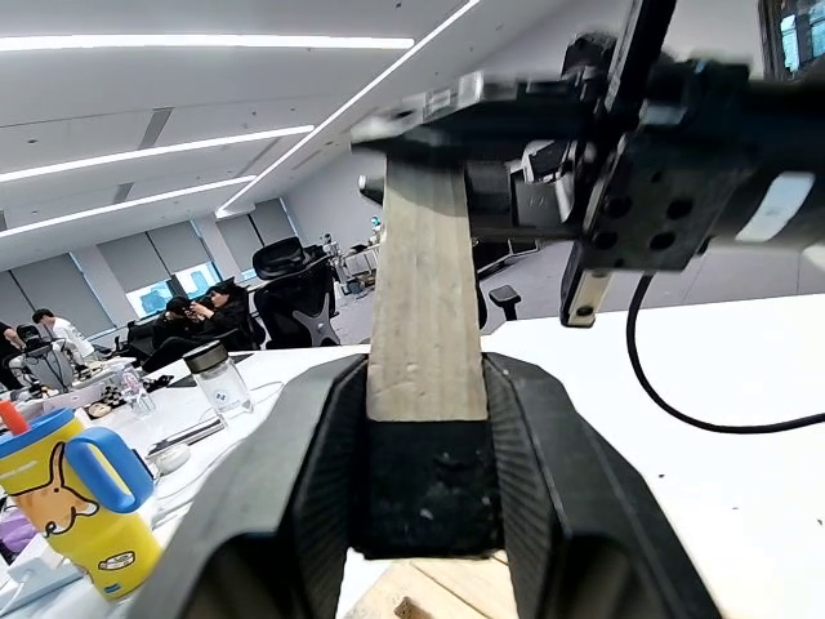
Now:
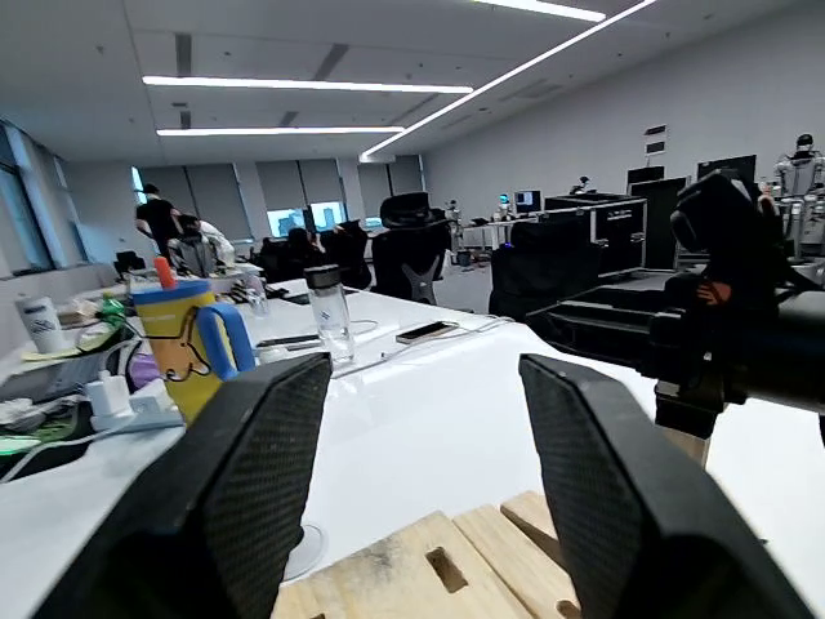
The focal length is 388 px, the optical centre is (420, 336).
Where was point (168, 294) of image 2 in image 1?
[23, 439]
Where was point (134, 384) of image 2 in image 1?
[10, 550]
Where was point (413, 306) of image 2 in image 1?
[315, 352]
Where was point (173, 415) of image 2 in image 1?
[67, 571]
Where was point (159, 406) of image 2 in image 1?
[48, 566]
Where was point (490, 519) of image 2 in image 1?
hidden
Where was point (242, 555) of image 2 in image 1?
on the gripper
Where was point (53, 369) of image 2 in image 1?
out of view
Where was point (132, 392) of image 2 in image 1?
[9, 561]
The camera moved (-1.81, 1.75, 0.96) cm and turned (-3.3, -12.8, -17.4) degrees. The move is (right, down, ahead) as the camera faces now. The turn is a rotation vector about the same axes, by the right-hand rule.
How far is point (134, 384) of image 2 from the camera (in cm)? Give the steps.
Match in image 1: (10, 550)
Lens distortion: too large to triangulate
Depth by eye ≈ 62.4 cm
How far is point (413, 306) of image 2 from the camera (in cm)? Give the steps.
Match in image 1: (315, 352)
Lens distortion: small
Corrected for the turn = (315, 352) rotated by (3.3, 12.8, 17.4) degrees = (406, 311)
Parallax in x = 406 − 413 = -7 px, too small to triangulate
Depth by eye ≈ 115.1 cm
